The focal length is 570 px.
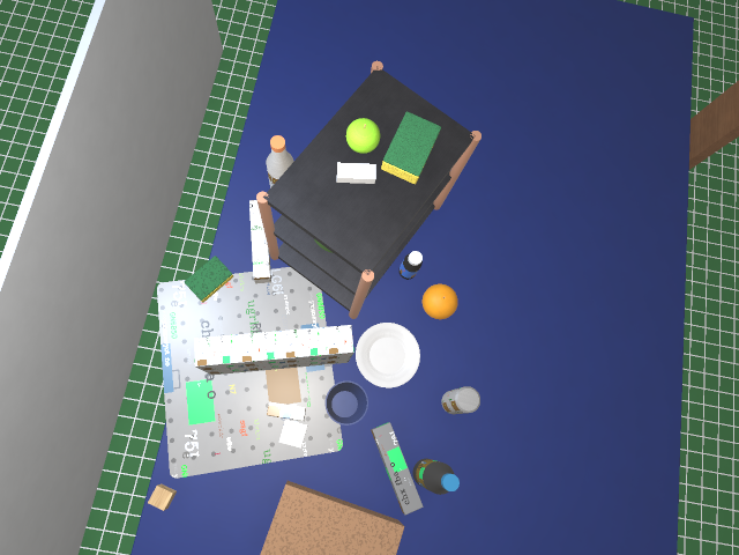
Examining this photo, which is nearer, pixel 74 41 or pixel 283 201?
pixel 283 201

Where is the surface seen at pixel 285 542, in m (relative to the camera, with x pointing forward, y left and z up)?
(1.112, 0.162, -0.514)

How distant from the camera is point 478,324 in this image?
1.35 meters

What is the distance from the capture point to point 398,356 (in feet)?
4.29

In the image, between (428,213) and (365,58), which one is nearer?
(428,213)

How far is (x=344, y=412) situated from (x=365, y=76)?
2.774 ft

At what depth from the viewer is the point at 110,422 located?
1777 mm

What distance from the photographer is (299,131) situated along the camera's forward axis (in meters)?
1.43

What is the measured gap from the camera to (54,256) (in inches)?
48.61

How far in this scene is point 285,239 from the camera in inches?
45.70

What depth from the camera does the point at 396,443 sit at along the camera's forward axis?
122.7 centimetres

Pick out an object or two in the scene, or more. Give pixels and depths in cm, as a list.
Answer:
- bottle (435, 476): 108.5 cm
- cup (346, 402): 127.0 cm
- block (356, 172): 100.8 cm
- box (286, 411): 116.9 cm

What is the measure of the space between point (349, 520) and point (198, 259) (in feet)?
3.79

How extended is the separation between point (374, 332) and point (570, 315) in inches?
18.83

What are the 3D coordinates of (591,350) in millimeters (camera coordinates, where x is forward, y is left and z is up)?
(1360, -527, -174)

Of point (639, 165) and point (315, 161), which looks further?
point (639, 165)

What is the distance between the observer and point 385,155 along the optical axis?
1044 mm

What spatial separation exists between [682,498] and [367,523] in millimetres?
1365
